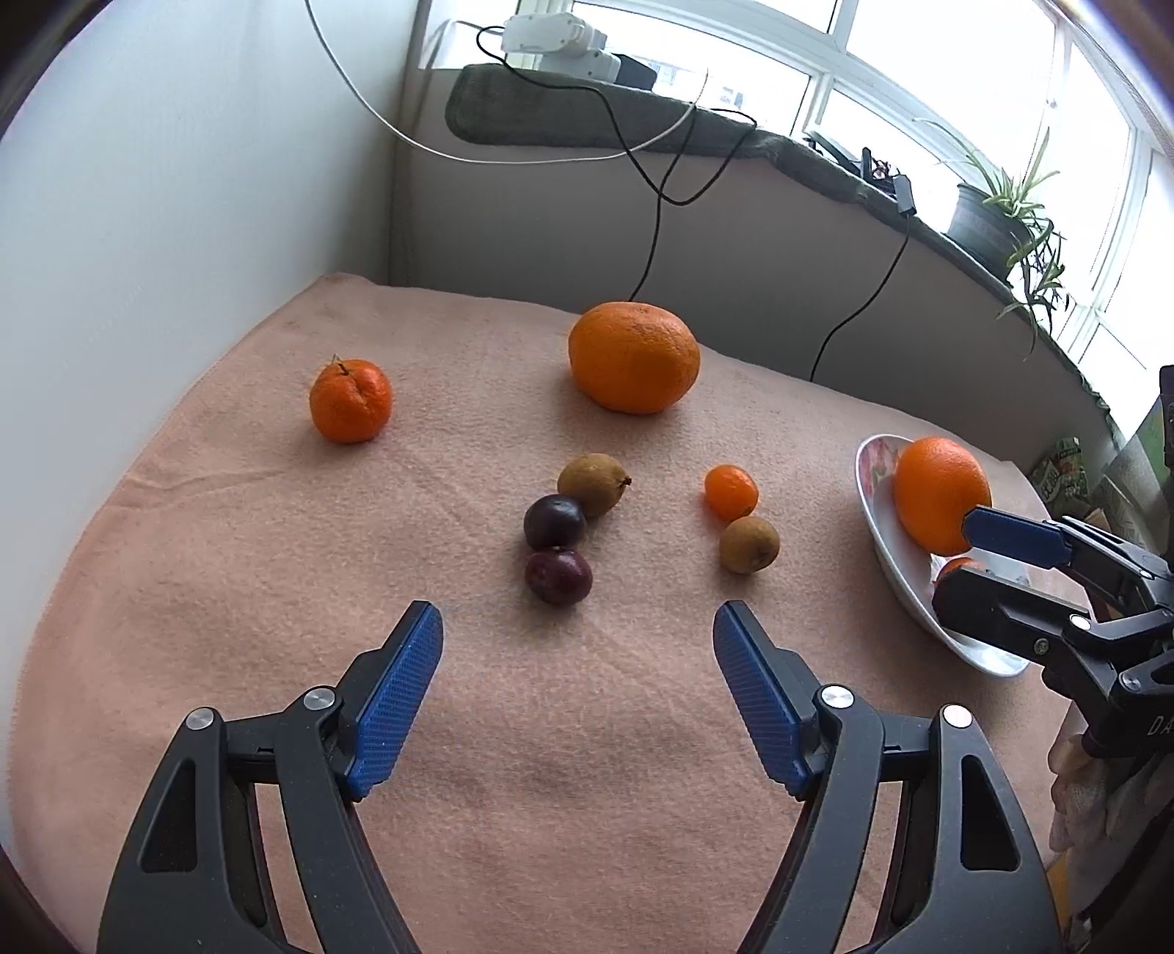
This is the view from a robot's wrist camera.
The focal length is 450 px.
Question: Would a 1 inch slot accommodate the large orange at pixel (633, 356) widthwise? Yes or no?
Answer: No

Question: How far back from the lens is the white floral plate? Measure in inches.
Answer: 8.2 inches

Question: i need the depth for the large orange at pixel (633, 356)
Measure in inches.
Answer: 8.6 inches

